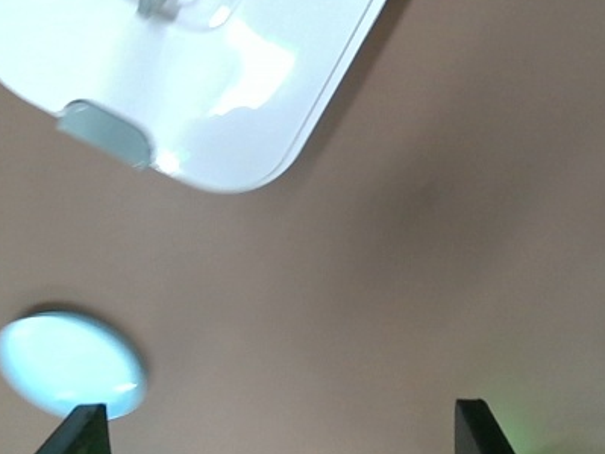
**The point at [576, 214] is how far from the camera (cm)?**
Roughly 54.2 centimetres

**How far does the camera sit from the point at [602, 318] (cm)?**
Roughly 60.2 centimetres

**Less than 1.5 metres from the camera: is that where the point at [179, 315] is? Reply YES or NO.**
YES

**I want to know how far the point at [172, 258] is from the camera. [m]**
Roughly 0.661 metres

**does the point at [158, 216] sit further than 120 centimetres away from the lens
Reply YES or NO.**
NO

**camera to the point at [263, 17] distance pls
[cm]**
Roughly 34.3 centimetres

